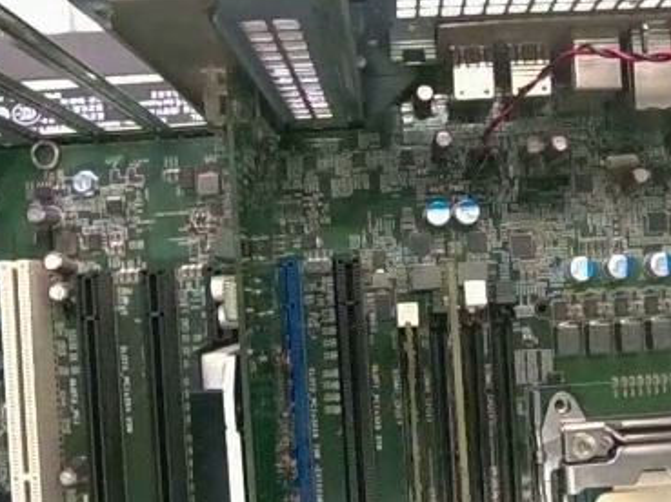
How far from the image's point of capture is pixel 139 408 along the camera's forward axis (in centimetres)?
24.1

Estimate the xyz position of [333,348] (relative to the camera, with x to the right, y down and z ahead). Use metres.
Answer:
(0.000, 0.032, 0.236)

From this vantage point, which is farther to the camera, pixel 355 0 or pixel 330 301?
pixel 330 301

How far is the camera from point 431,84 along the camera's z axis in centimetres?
23.2

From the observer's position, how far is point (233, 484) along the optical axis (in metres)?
0.168

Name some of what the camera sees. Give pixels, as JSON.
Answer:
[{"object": "ram", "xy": [464, 441]}]

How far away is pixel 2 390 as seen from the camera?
0.801ft

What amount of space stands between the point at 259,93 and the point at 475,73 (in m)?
0.071

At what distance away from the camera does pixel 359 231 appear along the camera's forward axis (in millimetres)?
239

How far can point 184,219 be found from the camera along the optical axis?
244 mm

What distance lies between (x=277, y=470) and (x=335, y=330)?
0.057 m

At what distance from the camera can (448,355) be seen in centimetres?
23.0

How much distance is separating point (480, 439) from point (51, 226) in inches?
6.13

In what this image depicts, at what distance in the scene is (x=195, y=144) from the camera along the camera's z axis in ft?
0.803

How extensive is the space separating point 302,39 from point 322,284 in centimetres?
9.8

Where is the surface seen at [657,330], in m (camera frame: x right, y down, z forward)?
(0.104, 0.025, 0.222)

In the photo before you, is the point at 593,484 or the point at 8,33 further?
the point at 593,484

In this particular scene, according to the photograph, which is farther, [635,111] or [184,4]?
[635,111]
